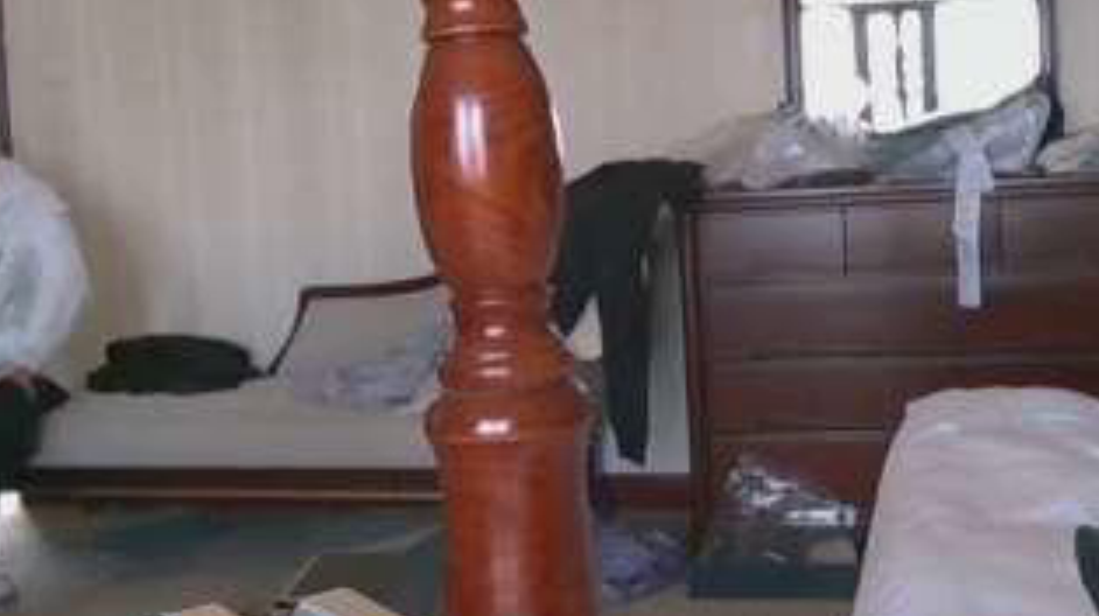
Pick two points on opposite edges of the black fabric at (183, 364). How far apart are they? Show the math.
Physical size ≈ 41.3 cm
Opposite edges: (103, 364), (250, 364)
Size in the image = 250 - 103 = 147 px
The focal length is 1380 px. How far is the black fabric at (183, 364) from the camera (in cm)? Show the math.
Depth = focal length · physical size / size in the image = 1380 · 41.3 / 147 = 387.7 cm
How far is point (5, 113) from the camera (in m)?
4.206
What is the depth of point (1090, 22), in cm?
360.2
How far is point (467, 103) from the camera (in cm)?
70.8
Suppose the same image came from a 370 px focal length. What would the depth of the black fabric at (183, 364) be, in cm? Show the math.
Depth = focal length · physical size / size in the image = 370 · 41.3 / 147 = 104.0 cm
